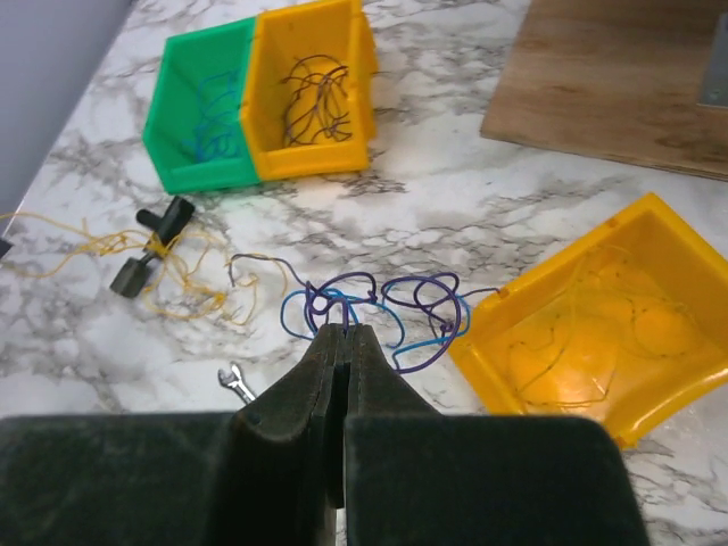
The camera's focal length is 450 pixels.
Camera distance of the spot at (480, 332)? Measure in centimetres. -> It's roughly 34.4 centimetres from the lens.
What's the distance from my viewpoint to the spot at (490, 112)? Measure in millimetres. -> Its depth is about 439 millimetres.
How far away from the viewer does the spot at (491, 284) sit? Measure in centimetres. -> The camera is 39.3 centimetres from the spot at (491, 284).
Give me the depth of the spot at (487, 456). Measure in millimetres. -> Somewhere near 32 millimetres.
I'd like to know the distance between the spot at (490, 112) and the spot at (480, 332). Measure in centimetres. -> It comes to 22.9 centimetres.
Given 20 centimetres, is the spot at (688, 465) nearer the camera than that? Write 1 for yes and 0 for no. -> 0
